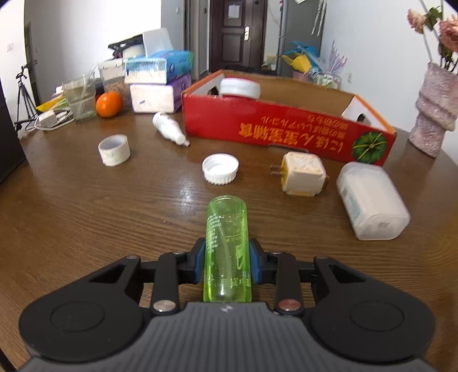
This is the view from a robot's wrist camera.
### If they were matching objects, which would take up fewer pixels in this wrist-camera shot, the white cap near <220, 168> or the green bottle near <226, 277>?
The white cap

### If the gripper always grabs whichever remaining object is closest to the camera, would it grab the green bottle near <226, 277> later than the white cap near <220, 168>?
No

